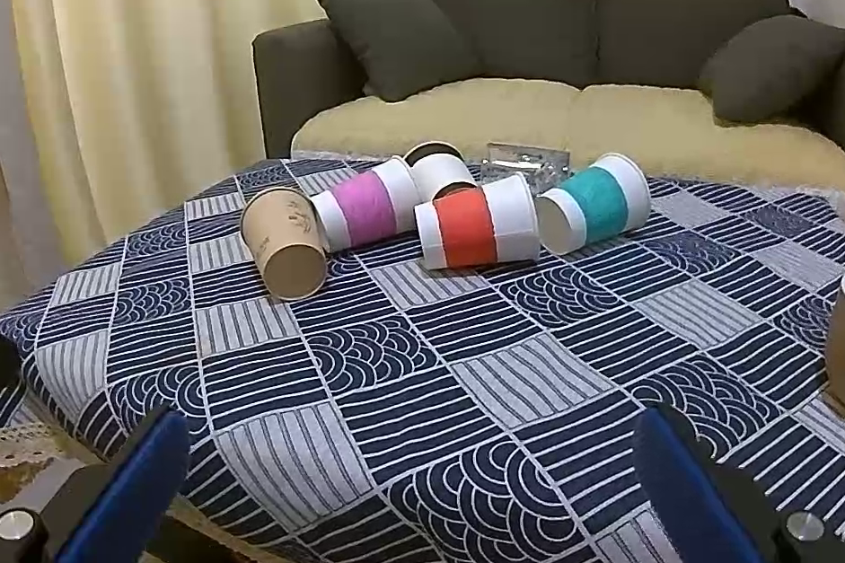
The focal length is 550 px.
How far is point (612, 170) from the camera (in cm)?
45.0
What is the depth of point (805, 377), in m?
0.275
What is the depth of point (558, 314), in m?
0.377
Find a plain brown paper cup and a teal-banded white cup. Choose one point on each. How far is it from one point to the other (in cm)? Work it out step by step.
Plain brown paper cup: pixel (280, 228), depth: about 42.3 cm
Teal-banded white cup: pixel (600, 204), depth: about 43.6 cm
Offset across the image: about 25.9 cm
Depth offset = 43.6 - 42.3 = 1.3 cm
Distance = sqrt(offset across the image^2 + depth offset^2) = sqrt(25.9^2 + 1.3^2) = 25.9 cm
